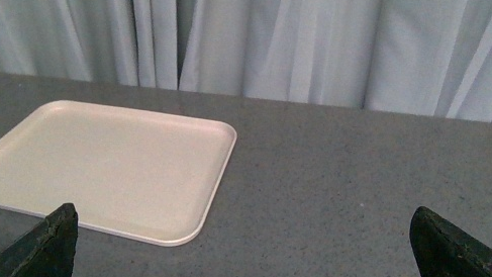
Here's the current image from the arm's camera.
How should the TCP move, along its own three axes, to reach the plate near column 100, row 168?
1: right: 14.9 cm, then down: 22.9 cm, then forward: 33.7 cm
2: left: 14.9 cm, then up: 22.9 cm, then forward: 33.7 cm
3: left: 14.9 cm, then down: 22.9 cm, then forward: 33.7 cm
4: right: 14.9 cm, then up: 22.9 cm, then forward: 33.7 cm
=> 3
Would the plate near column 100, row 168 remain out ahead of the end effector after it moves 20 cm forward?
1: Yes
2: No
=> 1
